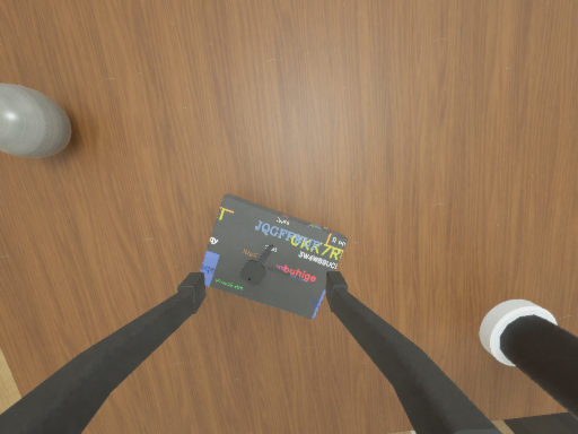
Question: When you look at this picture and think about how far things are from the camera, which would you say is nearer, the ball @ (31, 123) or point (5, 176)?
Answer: ball @ (31, 123)

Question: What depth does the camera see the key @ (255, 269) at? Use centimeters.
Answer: 26.9

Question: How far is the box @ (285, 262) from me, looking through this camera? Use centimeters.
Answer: 27.2

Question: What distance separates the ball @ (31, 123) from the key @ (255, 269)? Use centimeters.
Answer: 24.8

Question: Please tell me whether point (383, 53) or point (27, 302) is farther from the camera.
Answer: point (27, 302)

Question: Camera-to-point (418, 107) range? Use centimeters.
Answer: 26.4

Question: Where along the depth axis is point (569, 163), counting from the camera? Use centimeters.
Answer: 28.0

